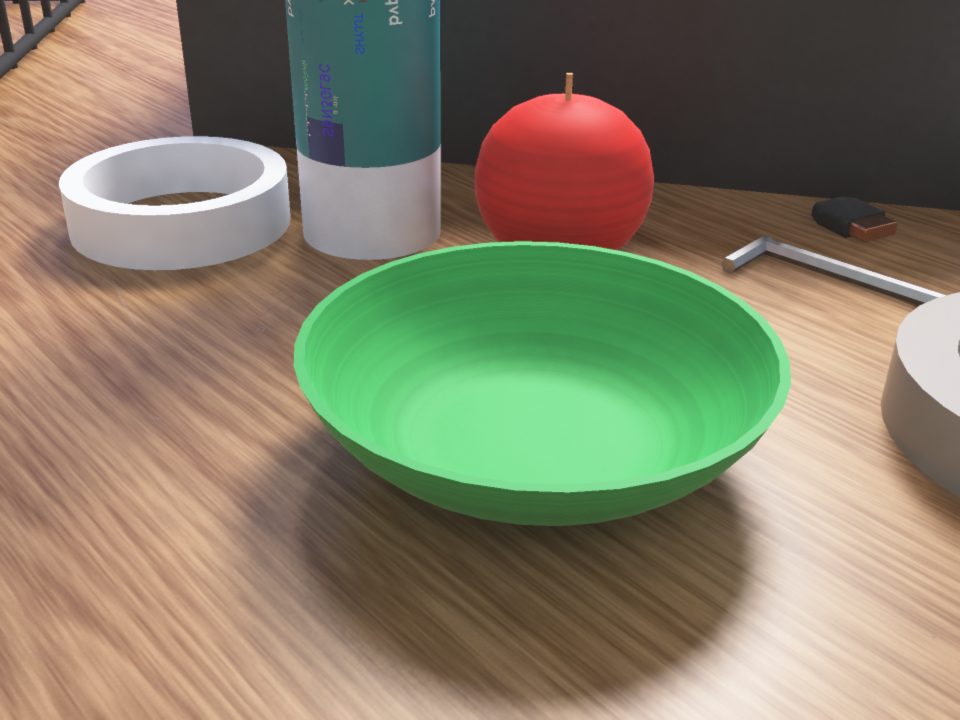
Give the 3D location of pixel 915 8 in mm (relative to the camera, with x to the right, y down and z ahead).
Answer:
(188, -151, 455)

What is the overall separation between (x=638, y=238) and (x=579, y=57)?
9.9 centimetres

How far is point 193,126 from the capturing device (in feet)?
1.841

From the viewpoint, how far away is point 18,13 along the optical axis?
809mm

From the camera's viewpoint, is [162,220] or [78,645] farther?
[162,220]

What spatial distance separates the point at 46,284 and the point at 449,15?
223 millimetres

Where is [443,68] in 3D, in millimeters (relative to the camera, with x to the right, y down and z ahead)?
(-18, -142, 515)

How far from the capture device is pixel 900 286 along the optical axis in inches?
16.20

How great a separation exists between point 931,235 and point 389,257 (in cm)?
24.0

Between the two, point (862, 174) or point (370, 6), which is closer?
point (370, 6)

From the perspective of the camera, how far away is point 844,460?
32.1cm

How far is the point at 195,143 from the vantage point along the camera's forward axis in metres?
0.488

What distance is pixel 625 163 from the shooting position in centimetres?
39.9

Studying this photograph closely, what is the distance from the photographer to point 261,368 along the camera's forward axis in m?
0.362

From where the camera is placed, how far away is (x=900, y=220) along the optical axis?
48.3 cm

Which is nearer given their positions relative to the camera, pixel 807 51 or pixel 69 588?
pixel 69 588

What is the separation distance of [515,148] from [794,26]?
0.160 metres
